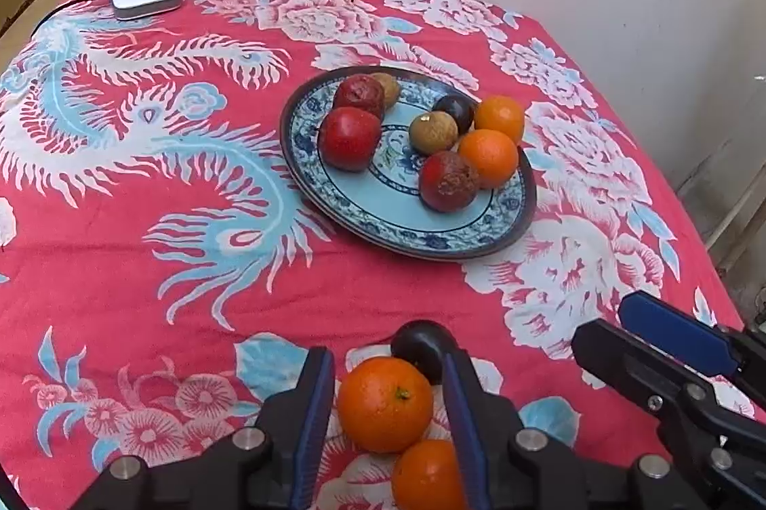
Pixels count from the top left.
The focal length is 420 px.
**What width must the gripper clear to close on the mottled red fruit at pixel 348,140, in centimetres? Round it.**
I'd say 3 cm.

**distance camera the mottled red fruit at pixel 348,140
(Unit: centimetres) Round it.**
It's about 19 cm away.

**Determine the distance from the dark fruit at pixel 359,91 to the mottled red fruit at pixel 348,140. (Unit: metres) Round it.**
The distance is about 0.04 m.

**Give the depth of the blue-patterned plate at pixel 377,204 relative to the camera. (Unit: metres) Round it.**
0.20 m or so.

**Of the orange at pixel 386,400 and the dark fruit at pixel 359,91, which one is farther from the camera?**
The farther one is the dark fruit.

